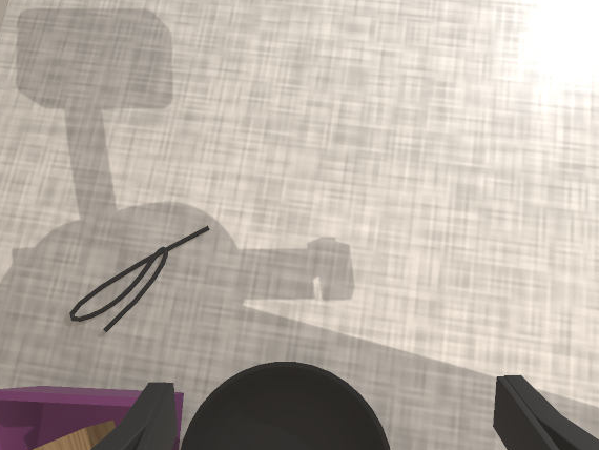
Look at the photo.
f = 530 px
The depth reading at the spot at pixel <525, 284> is 14 in.
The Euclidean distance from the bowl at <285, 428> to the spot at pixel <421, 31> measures 12 in.
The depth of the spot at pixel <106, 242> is 15 in.
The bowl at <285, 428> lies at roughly 13 in from the camera.
